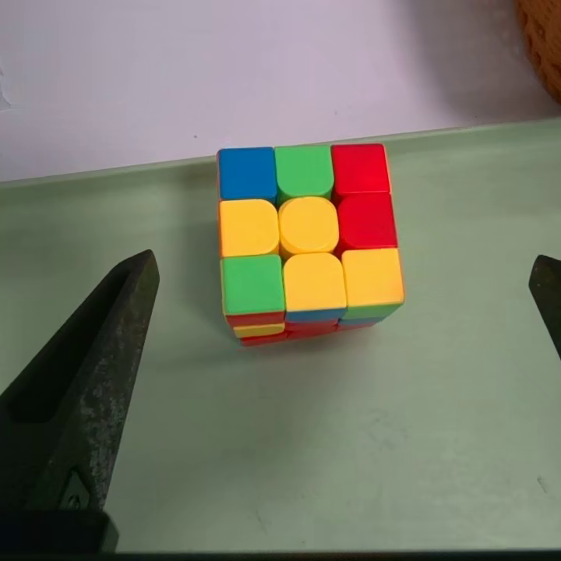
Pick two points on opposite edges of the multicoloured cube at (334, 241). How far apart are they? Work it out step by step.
Actual size ≈ 5.5 cm
Edge pixels: (220, 248), (397, 238)
Size in pixels = √((397 - 220)² + (248 - 238)²) = 177 px
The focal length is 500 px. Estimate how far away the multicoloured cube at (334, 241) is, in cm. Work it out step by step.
Distance from the camera = focal length · actual size / size in pixels = 500 · 5.5 / 177 = 15.5 cm
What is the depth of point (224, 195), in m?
0.157
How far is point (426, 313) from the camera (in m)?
0.210
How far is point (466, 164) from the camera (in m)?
0.230
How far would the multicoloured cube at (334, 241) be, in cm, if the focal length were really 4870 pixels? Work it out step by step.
Distance from the camera = focal length · actual size / size in pixels = 4870 · 5.5 / 177 = 151.3 cm
